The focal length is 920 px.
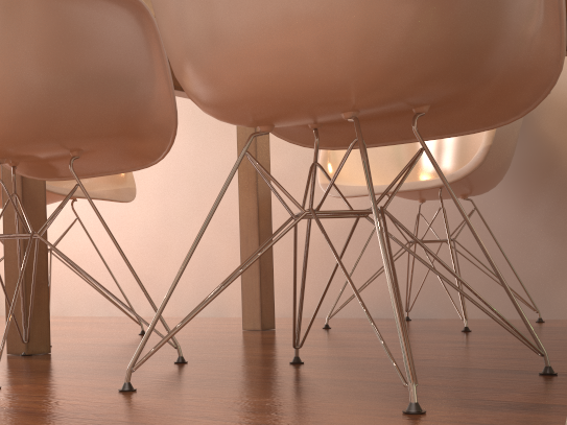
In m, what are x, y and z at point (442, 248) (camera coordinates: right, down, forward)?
(0.57, 0.13, 3.41)

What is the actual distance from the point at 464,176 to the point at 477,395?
147cm

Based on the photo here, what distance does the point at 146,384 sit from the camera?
4.86ft

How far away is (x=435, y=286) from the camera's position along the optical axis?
3.42m

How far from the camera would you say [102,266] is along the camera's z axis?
14.4ft

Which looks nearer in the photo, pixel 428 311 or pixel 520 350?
pixel 520 350

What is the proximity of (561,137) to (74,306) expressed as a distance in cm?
244

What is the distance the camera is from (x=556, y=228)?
3.19 metres

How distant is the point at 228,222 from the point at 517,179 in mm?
1252

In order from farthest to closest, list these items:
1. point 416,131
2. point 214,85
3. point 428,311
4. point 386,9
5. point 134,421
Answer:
1. point 428,311
2. point 416,131
3. point 214,85
4. point 386,9
5. point 134,421

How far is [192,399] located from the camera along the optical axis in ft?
4.24

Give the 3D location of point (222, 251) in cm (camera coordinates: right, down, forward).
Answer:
(-26, 17, 398)

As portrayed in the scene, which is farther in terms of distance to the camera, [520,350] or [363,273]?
[363,273]

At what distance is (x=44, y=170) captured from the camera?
208 centimetres

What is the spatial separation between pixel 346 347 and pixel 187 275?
6.53 ft

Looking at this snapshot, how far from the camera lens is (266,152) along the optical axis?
2.98m

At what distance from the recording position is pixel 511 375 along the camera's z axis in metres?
1.53

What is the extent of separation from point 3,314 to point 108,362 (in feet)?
10.3

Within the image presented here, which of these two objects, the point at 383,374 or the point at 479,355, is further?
the point at 479,355

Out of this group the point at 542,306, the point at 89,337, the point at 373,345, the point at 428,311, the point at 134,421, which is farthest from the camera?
the point at 428,311

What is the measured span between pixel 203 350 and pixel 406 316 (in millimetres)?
1319

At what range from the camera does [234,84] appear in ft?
4.39

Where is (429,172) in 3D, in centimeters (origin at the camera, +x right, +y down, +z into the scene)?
(50, -13, 328)
